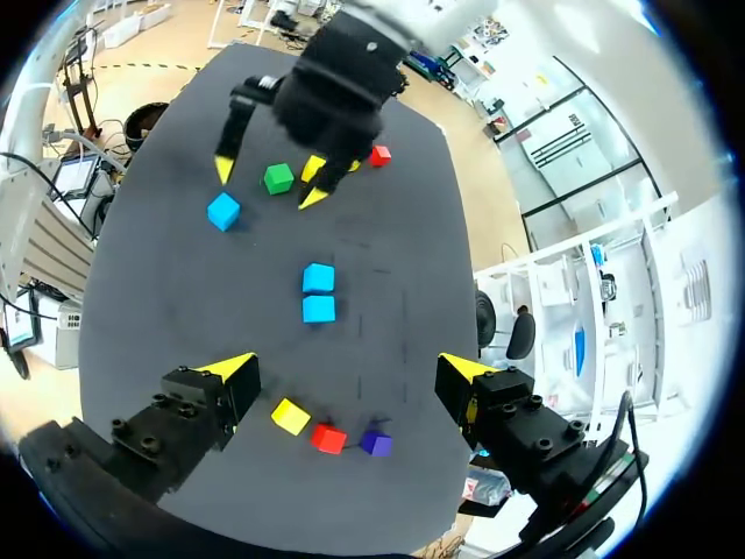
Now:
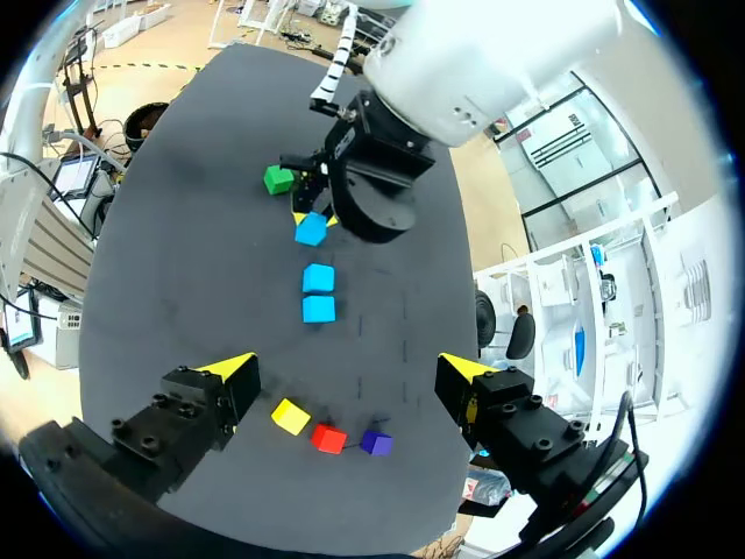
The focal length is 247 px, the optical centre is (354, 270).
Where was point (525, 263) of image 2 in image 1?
[525, 263]
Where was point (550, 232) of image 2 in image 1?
[550, 232]
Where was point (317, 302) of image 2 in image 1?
[316, 301]
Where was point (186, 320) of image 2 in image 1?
[186, 320]
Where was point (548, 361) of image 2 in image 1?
[548, 361]
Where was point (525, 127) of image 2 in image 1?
[525, 127]
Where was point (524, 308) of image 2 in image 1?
[524, 307]
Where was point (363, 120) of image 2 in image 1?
moved
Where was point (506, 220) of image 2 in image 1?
[507, 220]
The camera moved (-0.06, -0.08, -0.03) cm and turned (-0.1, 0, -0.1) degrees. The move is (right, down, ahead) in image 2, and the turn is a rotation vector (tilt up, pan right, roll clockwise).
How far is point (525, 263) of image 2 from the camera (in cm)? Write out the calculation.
Match in image 1: (525, 263)
Lens distortion: too large to triangulate
Depth ≈ 132.2 cm
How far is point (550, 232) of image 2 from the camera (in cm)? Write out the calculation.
Match in image 1: (550, 232)
Lens distortion: too large to triangulate
Depth ≈ 260.2 cm
